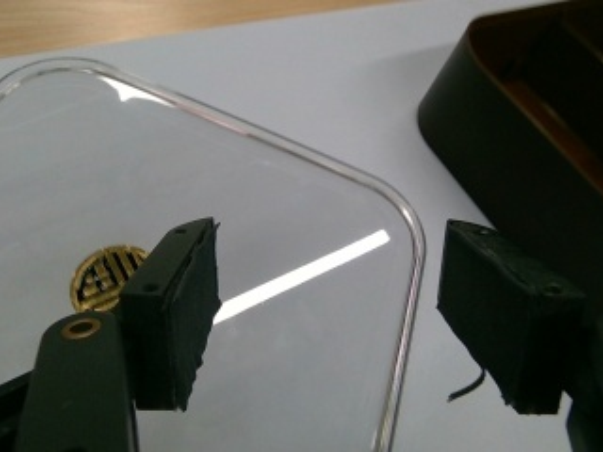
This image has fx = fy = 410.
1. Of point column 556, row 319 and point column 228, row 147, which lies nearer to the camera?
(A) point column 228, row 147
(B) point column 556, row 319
(B)
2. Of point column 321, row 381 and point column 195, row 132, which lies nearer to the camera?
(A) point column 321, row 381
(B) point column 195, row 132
(A)
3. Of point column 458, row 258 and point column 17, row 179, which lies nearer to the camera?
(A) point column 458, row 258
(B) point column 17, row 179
(A)
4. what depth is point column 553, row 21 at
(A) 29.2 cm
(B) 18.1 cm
(A)
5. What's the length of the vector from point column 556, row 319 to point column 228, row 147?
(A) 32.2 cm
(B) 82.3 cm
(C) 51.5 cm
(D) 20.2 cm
(D)
